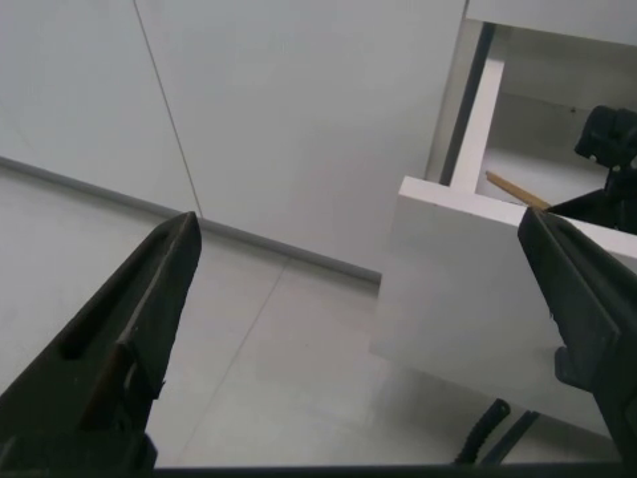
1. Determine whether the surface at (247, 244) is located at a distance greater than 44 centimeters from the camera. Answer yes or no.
yes
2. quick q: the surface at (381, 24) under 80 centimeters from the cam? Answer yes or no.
yes
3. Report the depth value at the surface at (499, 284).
28.0 centimeters
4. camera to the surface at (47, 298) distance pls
88.5 centimeters
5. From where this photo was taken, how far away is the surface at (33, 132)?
85.4 centimeters
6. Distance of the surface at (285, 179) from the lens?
69.4 centimeters
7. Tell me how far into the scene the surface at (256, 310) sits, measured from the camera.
82.8 centimeters
